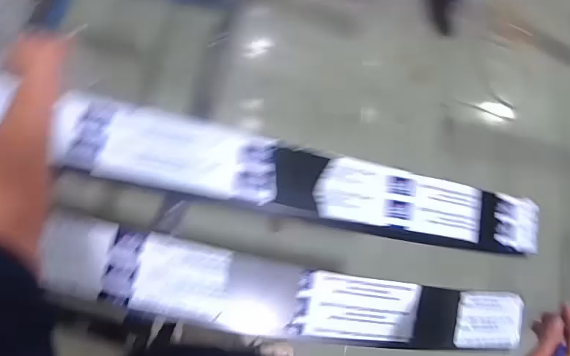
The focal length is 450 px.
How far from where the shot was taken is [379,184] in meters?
0.735

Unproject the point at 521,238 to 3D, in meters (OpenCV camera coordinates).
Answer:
(0.457, 0.122, 0.775)

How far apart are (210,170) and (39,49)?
304mm

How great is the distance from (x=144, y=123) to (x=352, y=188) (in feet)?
1.106

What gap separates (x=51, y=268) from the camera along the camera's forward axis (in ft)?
1.803

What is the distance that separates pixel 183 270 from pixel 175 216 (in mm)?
100

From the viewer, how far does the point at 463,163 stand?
1874 millimetres

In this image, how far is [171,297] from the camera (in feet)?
1.946

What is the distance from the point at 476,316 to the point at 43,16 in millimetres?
983

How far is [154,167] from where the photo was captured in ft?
2.089

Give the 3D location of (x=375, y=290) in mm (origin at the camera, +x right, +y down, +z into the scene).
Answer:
(144, 174, 679)

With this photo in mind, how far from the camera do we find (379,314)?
669mm

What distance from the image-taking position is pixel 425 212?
742 mm

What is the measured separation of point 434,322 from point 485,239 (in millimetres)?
179

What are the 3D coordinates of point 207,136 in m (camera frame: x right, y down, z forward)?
(-0.118, -0.062, 0.678)

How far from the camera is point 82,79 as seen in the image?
4.348ft

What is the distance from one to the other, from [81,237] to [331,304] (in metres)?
0.376

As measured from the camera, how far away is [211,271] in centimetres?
62.3
